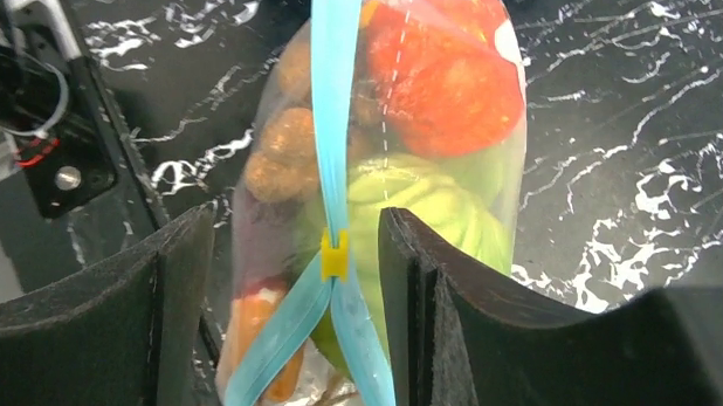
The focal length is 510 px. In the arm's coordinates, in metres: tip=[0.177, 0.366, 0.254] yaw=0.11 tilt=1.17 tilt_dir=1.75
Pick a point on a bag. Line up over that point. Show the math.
Bag: pixel (426, 118)
Where the gripper would land: (301, 222)
Gap right in the picture: about 0.042 m
Gap up in the picture: about 0.034 m
Picture right, in the arm's axes = (cos(yaw), sin(yaw)) = (cos(0.11), sin(0.11)) = (0.994, 0.110)
Picture up, in the arm's axes = (-sin(yaw), cos(yaw)) = (-0.110, 0.994)
Move = gap right * picture right + gap up * picture up = 0.042 * (0.994, 0.110) + 0.034 * (-0.110, 0.994) = (0.038, 0.038) m
New position = tip + move = (0.177, 0.366) + (0.038, 0.038) = (0.215, 0.404) m
Distance to move = sqrt(0.038^2 + 0.038^2) = 0.054 m
Lined up already (within 0.02 m)? 0.054 >= 0.02, so no
